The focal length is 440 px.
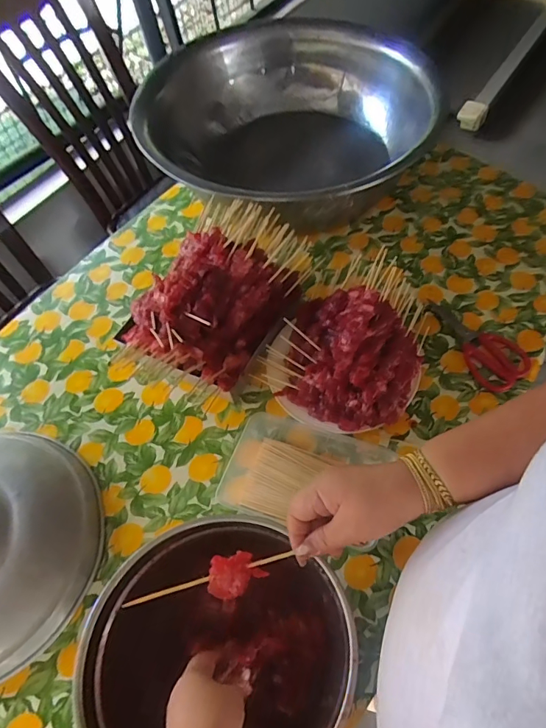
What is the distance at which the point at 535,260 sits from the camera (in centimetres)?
86.1

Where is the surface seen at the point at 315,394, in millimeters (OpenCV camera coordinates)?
(68, 51, 679)

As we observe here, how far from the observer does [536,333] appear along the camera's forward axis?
0.76m

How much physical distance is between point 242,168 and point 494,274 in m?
0.62

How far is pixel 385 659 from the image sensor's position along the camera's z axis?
30.2 centimetres

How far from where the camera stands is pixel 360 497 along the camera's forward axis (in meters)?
0.35

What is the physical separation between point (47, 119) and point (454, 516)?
4.802ft

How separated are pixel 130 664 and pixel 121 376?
0.46m

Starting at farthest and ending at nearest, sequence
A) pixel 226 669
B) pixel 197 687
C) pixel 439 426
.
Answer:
pixel 439 426
pixel 226 669
pixel 197 687

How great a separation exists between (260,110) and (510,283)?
2.434 feet

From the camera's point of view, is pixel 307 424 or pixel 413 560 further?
pixel 307 424

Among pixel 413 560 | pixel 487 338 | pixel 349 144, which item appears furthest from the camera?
pixel 349 144

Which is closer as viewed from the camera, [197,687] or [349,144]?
[197,687]

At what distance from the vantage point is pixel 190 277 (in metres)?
0.72

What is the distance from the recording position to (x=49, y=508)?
0.64m

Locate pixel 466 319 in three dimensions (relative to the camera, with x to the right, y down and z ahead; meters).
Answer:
(0.359, -0.080, 0.792)

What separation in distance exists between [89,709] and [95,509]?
11.76 inches

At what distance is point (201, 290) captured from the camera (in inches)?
28.32

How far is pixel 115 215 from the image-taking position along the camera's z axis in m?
1.55

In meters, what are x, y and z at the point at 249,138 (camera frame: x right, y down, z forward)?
(-0.044, -0.514, 1.128)

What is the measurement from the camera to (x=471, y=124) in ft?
8.05

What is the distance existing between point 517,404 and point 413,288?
520 millimetres

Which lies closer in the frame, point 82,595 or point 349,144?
point 82,595
